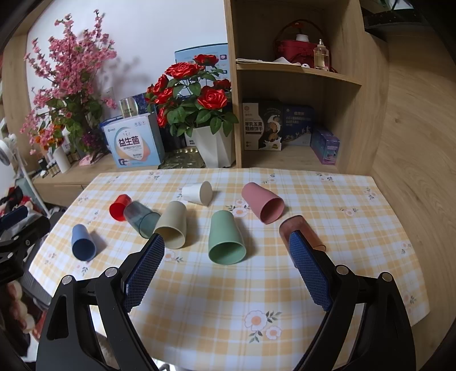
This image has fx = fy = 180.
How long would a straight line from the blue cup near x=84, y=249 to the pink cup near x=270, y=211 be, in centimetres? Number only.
51.9
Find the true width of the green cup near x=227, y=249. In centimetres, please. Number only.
6.2
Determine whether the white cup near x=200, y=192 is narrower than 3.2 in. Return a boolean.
true
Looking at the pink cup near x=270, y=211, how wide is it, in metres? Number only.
0.062
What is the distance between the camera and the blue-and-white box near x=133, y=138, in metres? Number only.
0.686
